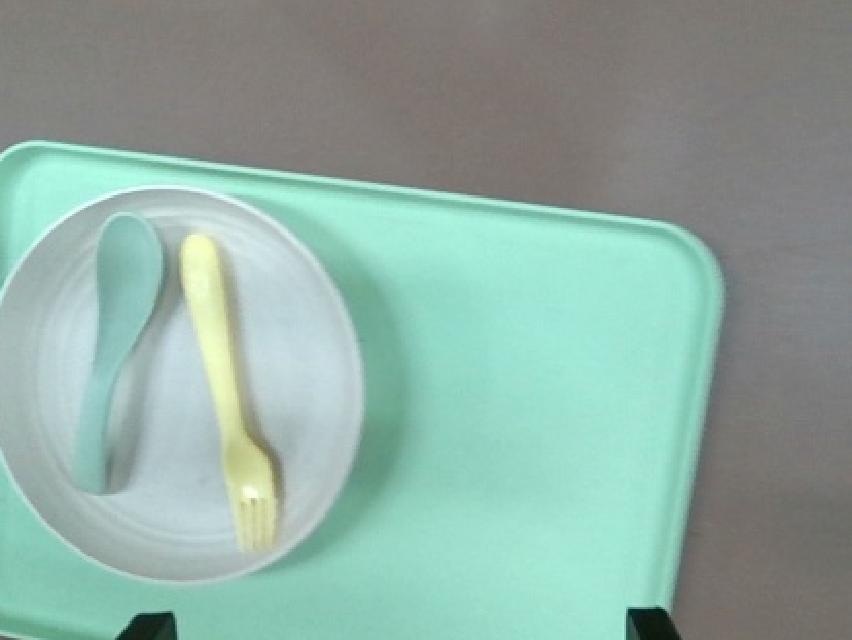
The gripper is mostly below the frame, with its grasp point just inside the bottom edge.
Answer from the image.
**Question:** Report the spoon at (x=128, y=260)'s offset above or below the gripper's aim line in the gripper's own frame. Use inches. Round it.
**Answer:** Move the gripper 3 inches up.

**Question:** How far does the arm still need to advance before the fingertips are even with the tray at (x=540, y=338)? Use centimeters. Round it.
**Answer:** 23 centimeters from the fingertips.

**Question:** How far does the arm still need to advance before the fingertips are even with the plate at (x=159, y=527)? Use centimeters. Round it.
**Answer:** 25 centimeters from the fingertips.

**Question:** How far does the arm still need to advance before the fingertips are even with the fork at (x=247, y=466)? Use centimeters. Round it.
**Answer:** 24 centimeters from the fingertips.

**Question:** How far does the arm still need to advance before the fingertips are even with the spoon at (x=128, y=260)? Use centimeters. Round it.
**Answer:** 24 centimeters from the fingertips.

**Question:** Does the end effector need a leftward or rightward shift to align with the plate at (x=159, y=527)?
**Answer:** Left!

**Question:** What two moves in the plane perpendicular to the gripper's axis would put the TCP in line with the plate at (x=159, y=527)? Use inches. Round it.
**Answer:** The gripper should go 6 inches left and 3 inches down.

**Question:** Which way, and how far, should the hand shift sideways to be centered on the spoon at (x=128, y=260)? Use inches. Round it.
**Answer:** Approximately 6 inches left.

